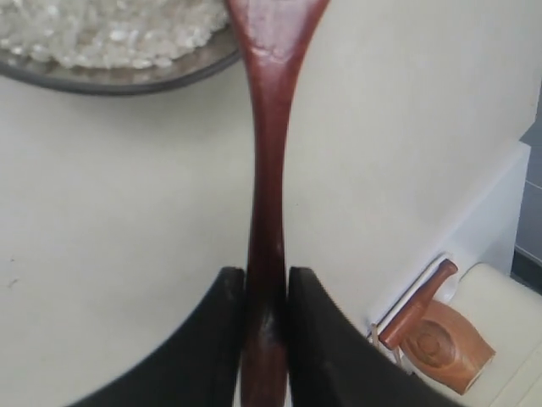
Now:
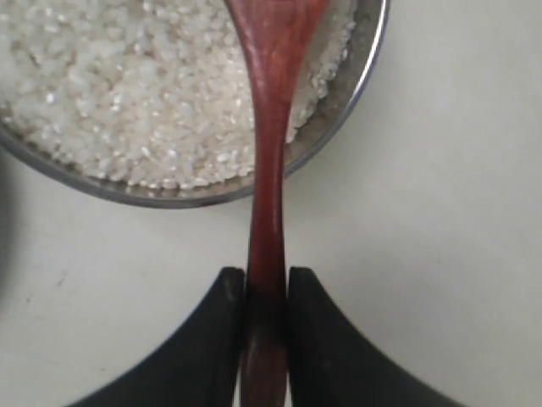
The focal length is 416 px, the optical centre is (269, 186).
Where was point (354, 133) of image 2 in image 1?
hidden
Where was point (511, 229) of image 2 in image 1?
[362, 185]
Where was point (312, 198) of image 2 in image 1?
[197, 119]
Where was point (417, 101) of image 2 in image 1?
[319, 44]
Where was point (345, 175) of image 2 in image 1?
[236, 103]
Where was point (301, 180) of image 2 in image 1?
[191, 97]
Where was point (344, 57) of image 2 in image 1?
out of view
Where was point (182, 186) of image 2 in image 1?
[56, 64]
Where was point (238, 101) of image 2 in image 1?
out of view
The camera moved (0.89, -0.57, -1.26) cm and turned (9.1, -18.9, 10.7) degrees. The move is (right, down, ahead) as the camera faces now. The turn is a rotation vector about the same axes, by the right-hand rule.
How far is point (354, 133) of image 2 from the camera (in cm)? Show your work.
In image 1: hidden, so can't triangulate
Depth ≈ 23.5 cm
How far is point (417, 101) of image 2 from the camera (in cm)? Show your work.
In image 1: (319, 44)
Lens distortion: small
With the camera's turn undone = (319, 44) rotated by (-9.1, 18.9, -10.7) degrees = (440, 85)
Parallax in x = 440 − 417 = 23 px
Pixels from centre = 440 − 269 = 171 px
Depth = (focal length × move right − pixels from centre × move ahead) ÷ parallax = (416 × 0.89 − 171 × (-1.26)) ÷ 23 = (370.24 − (-215.46)) ÷ 23 = 585.7 ÷ 23 = 25.5 cm
